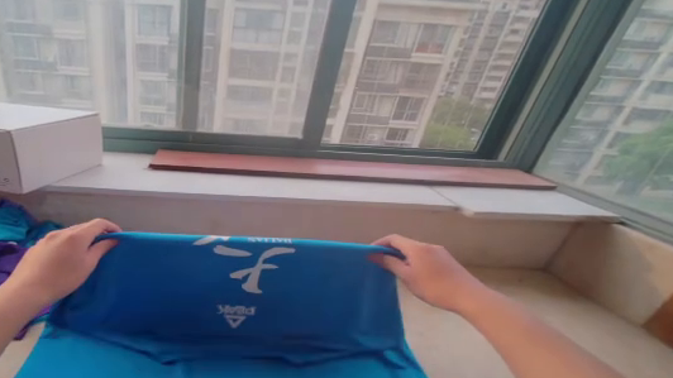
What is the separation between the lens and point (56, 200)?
1.957 ft

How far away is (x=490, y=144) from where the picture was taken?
113.3 centimetres

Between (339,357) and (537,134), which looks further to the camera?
(537,134)

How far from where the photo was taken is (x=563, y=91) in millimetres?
1041

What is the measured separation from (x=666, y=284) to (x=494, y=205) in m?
0.272

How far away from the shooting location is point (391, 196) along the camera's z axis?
75.9 cm

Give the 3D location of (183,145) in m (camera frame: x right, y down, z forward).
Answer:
(-0.341, -0.135, 0.860)

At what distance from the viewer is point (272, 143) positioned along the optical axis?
926mm

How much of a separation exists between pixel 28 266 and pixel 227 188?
396 mm

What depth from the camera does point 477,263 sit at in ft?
2.848

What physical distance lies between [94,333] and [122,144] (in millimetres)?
560

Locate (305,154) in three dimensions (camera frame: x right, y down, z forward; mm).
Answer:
(-77, -106, 945)

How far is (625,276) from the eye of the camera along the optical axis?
2.707ft

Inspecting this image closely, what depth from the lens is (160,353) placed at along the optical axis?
1.422 feet

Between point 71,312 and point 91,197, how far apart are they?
271mm

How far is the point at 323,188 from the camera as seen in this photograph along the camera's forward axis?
75.5cm

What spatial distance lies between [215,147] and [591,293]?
817mm

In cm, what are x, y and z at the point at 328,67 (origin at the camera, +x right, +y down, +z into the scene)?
(-2.5, -32.5, 86.5)

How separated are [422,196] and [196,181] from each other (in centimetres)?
40.9
